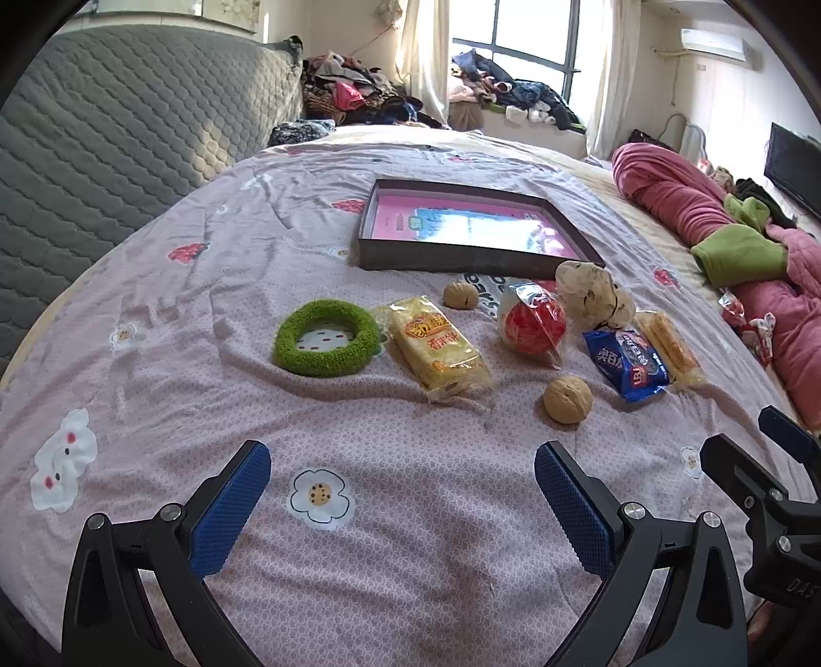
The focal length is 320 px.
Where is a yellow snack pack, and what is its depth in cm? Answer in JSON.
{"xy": [440, 355], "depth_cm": 20.9}
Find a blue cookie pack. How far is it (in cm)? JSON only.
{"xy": [625, 357], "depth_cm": 21.1}
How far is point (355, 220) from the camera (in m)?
0.421
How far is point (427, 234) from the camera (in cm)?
39.4
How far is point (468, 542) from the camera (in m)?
0.137
